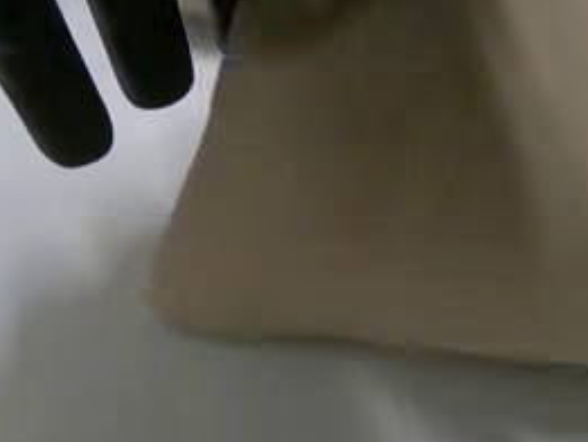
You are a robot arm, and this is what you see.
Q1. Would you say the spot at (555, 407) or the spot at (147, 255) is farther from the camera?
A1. The spot at (147, 255)

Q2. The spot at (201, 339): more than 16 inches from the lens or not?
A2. No

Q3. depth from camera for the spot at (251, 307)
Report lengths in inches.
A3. About 6.9 inches

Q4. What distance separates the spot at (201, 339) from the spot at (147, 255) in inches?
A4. About 1.2 inches

